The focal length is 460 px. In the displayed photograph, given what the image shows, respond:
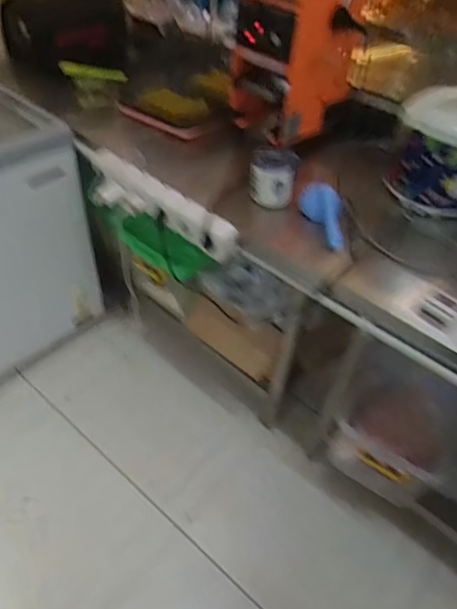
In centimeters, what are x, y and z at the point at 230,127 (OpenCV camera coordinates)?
(0.6, -50.2, 129.2)

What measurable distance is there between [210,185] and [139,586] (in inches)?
44.59

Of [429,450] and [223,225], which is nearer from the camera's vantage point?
[223,225]

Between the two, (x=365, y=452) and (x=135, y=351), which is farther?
(x=135, y=351)

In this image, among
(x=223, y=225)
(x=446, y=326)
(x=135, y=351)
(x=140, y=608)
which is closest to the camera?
(x=446, y=326)

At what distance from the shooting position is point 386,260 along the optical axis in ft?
3.299

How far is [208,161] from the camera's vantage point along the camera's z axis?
1.358 m

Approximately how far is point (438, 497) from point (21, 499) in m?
1.179

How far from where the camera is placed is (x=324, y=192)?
1.004m

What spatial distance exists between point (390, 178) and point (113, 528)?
1.221m

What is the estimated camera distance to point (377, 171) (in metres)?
1.217

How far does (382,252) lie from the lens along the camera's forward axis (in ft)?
3.306

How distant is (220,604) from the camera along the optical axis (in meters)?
1.189

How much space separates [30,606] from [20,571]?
94 millimetres

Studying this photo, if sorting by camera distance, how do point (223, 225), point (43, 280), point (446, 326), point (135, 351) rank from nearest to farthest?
point (446, 326)
point (223, 225)
point (43, 280)
point (135, 351)

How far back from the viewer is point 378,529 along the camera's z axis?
4.420 feet

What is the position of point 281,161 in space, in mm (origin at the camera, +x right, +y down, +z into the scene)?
(124, -334, 1072)

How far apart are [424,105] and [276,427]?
3.374 ft

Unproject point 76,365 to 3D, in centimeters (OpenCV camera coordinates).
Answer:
(-56.8, 23.0, 171.0)

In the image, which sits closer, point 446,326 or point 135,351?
point 446,326

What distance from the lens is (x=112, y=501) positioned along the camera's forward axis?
1.337m

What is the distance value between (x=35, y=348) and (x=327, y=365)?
101.2cm

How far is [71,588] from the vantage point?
121.4 centimetres
